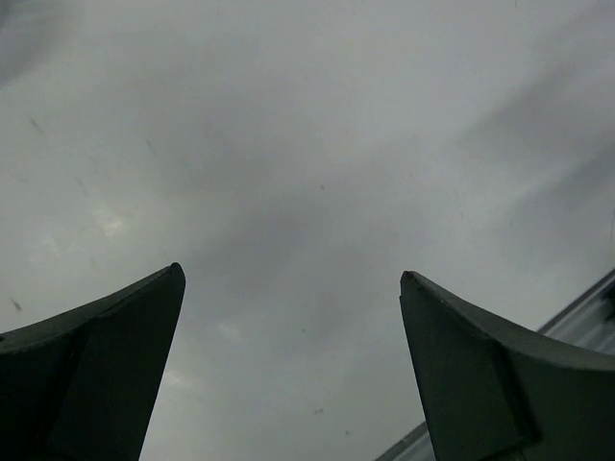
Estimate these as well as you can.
(1) Tell me the distance from the viewpoint to the point at (357, 427).
Solution: 390 millimeters.
(2) What's the depth to the point at (469, 307)?
Solution: 105 millimeters.
(3) If I'm looking through this camera, how far away is the point at (167, 218)?
Solution: 333 millimeters.
(4) Which would the camera see as farther away: the point at (470, 140) or the point at (218, 380)?
Solution: The point at (470, 140).
(5) For this image, determine the depth of the point at (465, 256).
Solution: 433 millimeters.
(6) Using depth, how far is the point at (470, 140) from the point at (357, 427)?
Solution: 343 millimeters.
(7) How far off is the point at (109, 358) from whoever took this picture?
Solution: 95 millimeters.
(8) How distant is the point at (465, 256) from the point at (469, 307)?
Solution: 356 millimeters.
